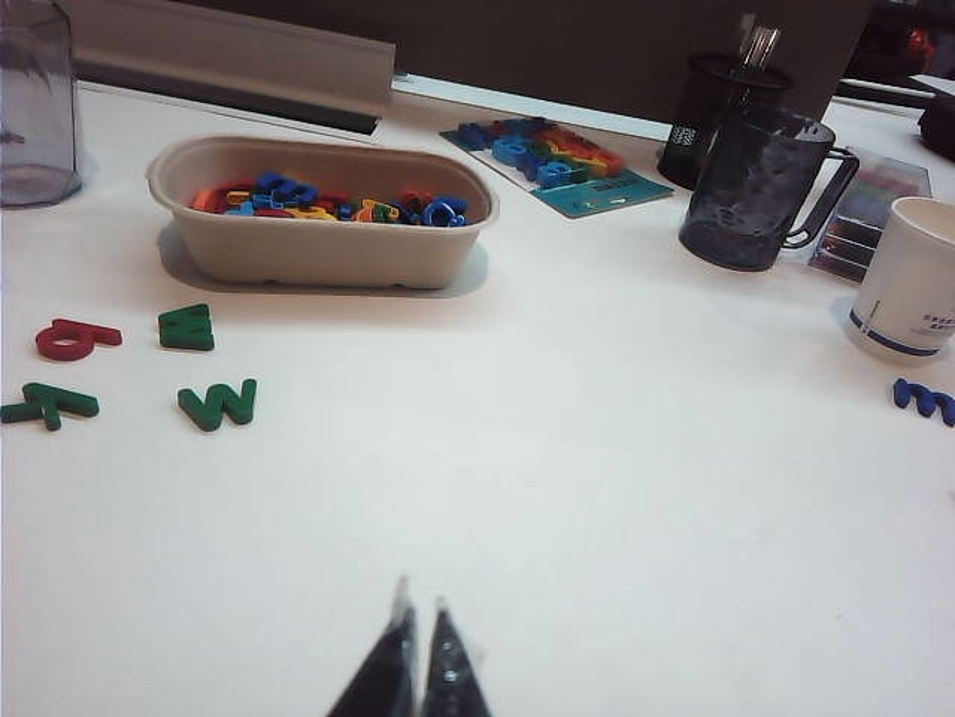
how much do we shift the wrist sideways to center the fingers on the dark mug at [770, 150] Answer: Laterally, the dark mug at [770, 150] lies away from the gripper tips by 18.6 cm right.
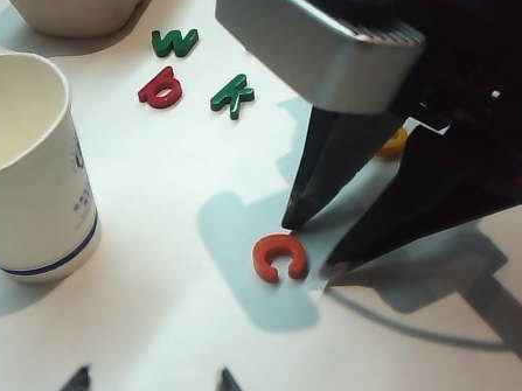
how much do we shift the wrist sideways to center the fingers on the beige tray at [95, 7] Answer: Laterally, the beige tray lies away from the gripper tips by 6.6 cm left.
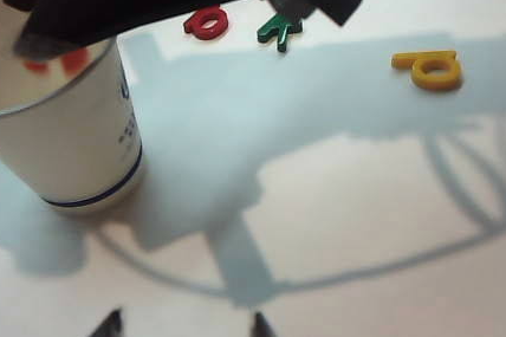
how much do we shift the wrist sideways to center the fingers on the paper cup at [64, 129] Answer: Laterally, the paper cup at [64, 129] lies away from the gripper tips by 5.5 cm left.
